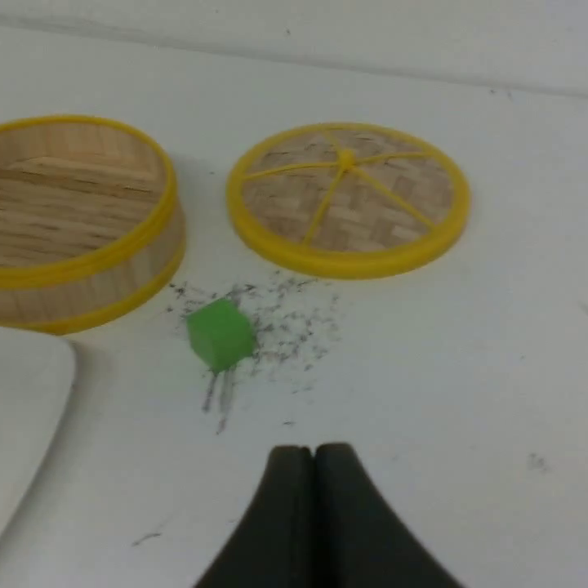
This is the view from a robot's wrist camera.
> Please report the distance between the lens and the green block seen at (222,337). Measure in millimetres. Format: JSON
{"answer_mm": 520}
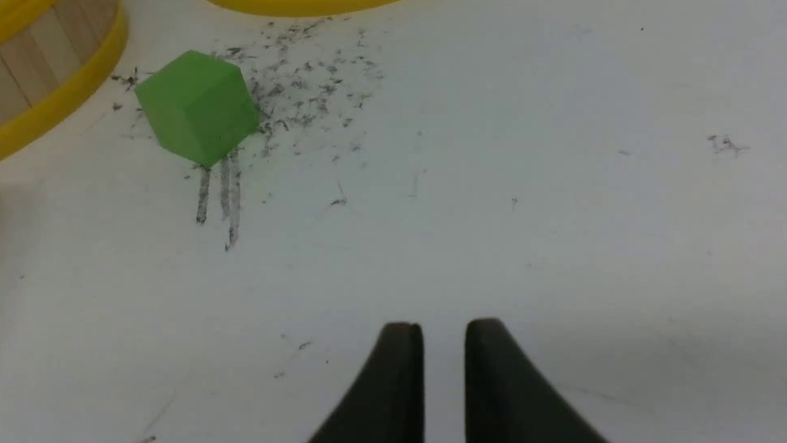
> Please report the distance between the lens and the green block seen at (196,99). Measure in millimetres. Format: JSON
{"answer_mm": 316}
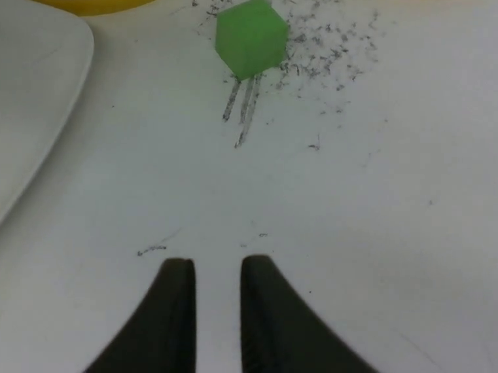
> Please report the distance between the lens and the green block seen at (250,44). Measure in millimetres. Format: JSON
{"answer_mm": 375}
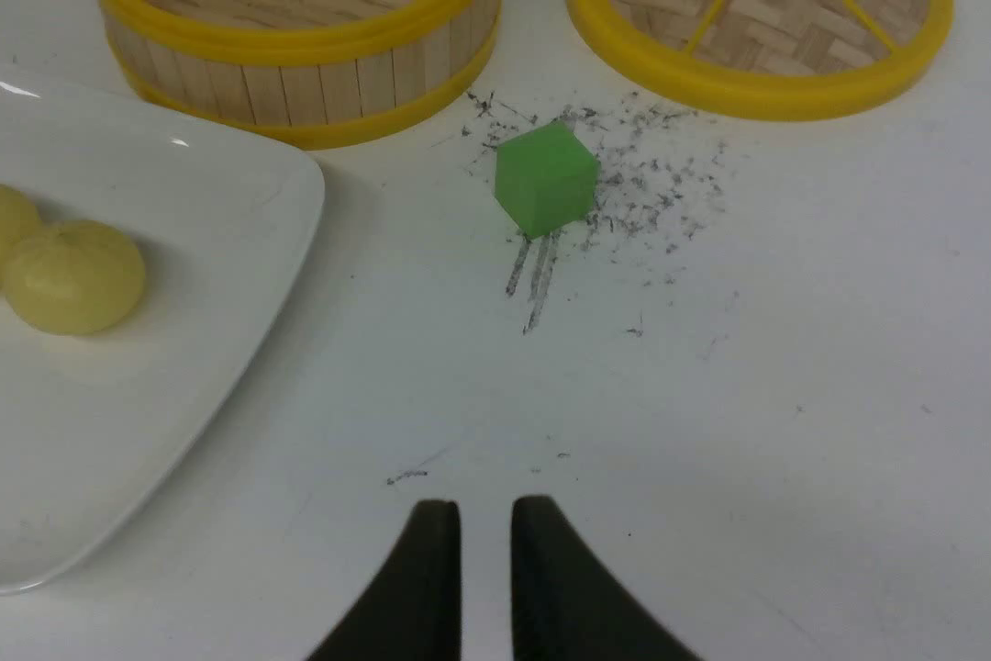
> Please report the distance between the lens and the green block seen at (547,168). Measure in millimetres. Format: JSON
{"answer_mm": 377}
